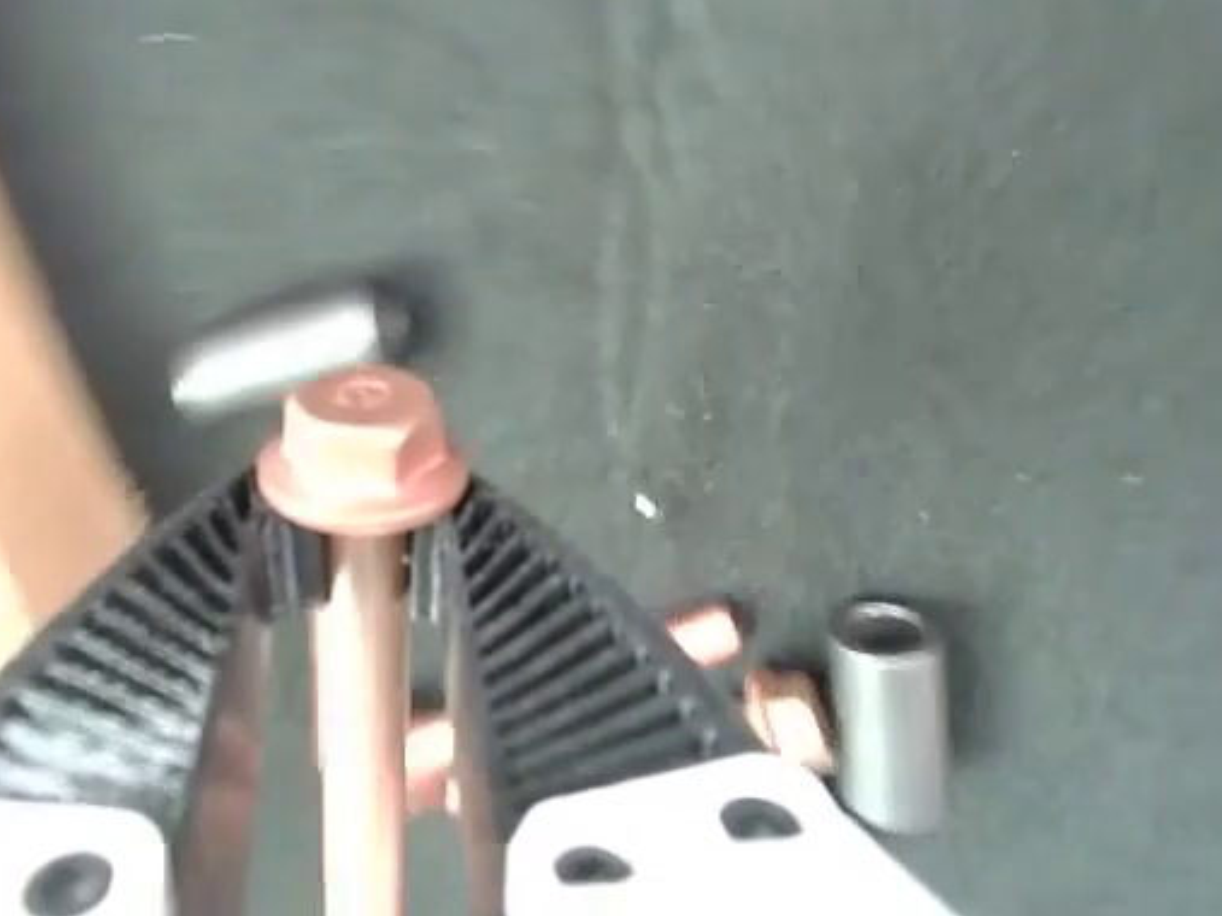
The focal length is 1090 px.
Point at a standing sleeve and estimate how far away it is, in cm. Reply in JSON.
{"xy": [890, 712], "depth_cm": 19.1}
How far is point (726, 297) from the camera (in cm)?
18.0
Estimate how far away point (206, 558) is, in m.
0.11
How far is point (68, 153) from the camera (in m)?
0.20
